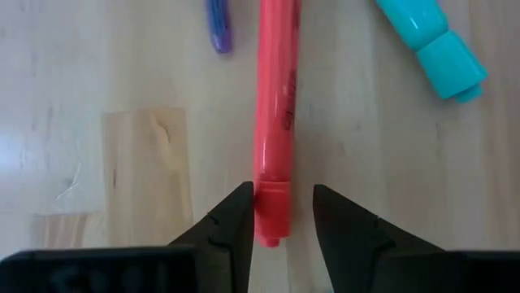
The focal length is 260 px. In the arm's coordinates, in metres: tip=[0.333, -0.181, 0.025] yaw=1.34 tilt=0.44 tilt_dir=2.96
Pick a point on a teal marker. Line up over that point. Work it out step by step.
Teal marker: at (435, 45)
Spot straight below the gripper: (286, 194)
Offset right in the image ~ 0.057 m
Offset up in the image ~ 0.058 m
Image right, in the arm's axes = (cos(yaw), sin(yaw)) = (cos(1.34), sin(1.34)) = (0.229, 0.973)
Image up, in the arm's axes = (-sin(yaw), cos(yaw)) = (-0.973, 0.229)
Move = offset right * image right + offset up * image up = 0.057 * (0.229, 0.973) + 0.058 * (-0.973, 0.229) = (-0.043, 0.069) m
New position = tip + move = (0.333, -0.181) + (-0.043, 0.069) = (0.290, -0.112) m
Length of the move = sqrt((-0.043)**2 + 0.069**2) = 0.081 m
Already lined up (within 0.02 m)? 0.081 >= 0.02, so no
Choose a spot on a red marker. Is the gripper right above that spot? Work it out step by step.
Red marker: at (275, 106)
Spot straight below the gripper: (286, 194)
Offset right in the image ~ -0.004 m
Offset up in the image ~ 0.035 m
Image right, in the arm's axes = (cos(yaw), sin(yaw)) = (cos(1.34), sin(1.34)) = (0.229, 0.973)
Image up, in the arm's axes = (-sin(yaw), cos(yaw)) = (-0.973, 0.229)
Move = offset right * image right + offset up * image up = -0.004 * (0.229, 0.973) + 0.035 * (-0.973, 0.229) = (-0.035, 0.004) m
New position = tip + move = (0.333, -0.181) + (-0.035, 0.004) = (0.298, -0.177) m
Length of the move = sqrt((-0.035)**2 + 0.004**2) = 0.035 m
Lined up (within 0.02 m)? 0.035 >= 0.02, so no
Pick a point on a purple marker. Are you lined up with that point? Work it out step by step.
Purple marker: at (218, 24)
Spot straight below the gripper: (286, 194)
Offset right in the image ~ -0.029 m
Offset up in the image ~ 0.074 m
Image right, in the arm's axes = (cos(yaw), sin(yaw)) = (cos(1.34), sin(1.34)) = (0.229, 0.973)
Image up, in the arm's axes = (-sin(yaw), cos(yaw)) = (-0.973, 0.229)
Move = offset right * image right + offset up * image up = -0.029 * (0.229, 0.973) + 0.074 * (-0.973, 0.229) = (-0.079, -0.011) m
New position = tip + move = (0.333, -0.181) + (-0.079, -0.011) = (0.254, -0.192) m
Length of the move = sqrt((-0.079)**2 + (-0.011)**2) = 0.080 m
Lined up (within 0.02 m)? 0.080 >= 0.02, so no
